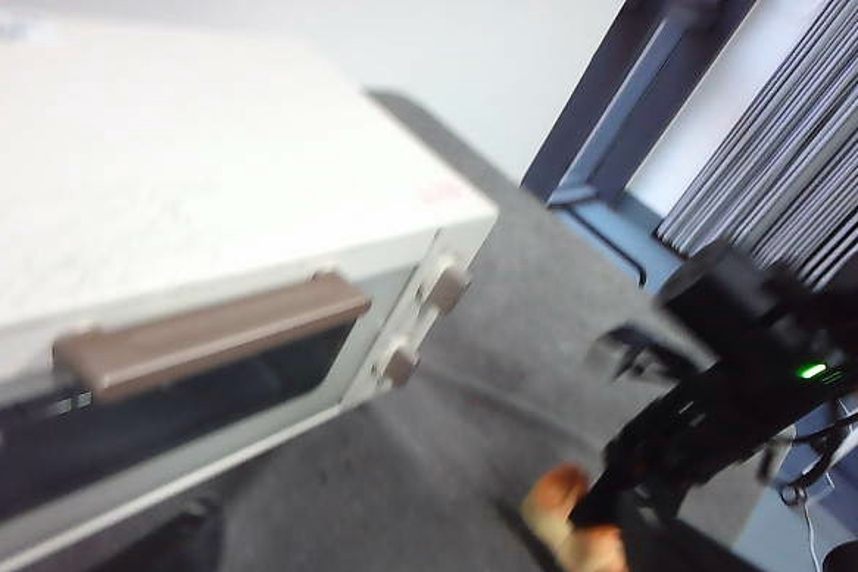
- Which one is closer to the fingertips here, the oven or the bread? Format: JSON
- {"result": "oven"}
